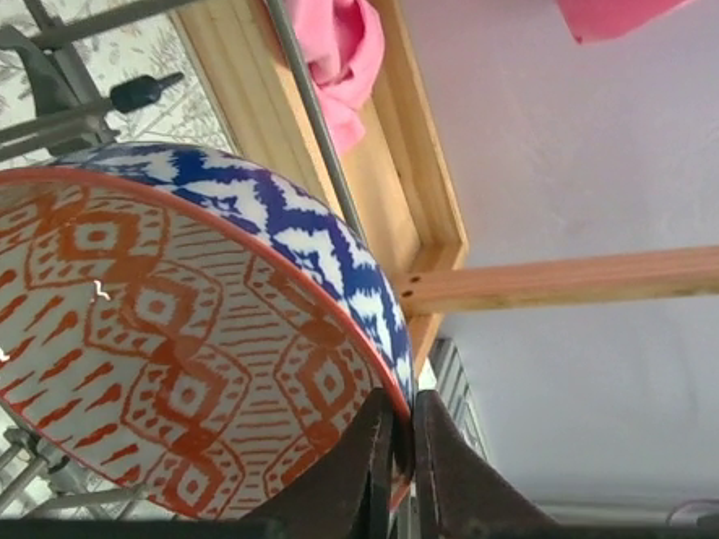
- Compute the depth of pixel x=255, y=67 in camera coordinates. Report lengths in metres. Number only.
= 0.377
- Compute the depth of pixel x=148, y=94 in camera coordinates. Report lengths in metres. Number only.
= 0.195
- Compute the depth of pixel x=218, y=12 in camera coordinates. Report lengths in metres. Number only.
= 0.364
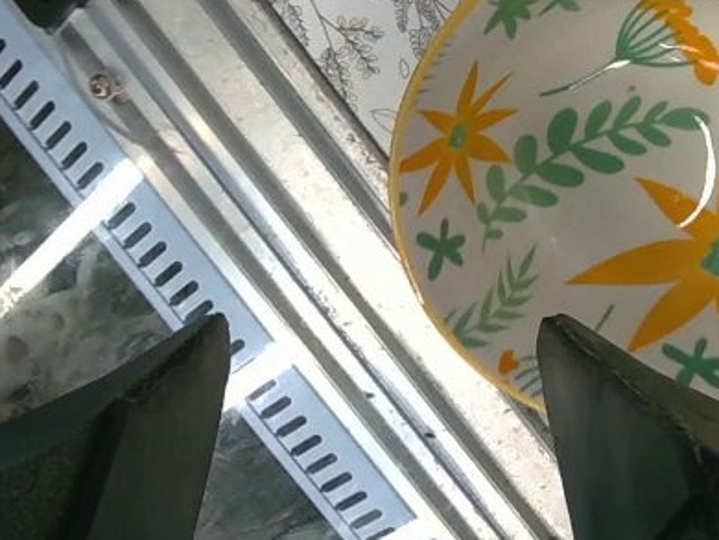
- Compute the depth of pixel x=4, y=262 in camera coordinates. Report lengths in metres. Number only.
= 0.351
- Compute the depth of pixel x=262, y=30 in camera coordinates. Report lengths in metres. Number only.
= 0.273
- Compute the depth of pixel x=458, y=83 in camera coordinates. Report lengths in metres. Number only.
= 0.176
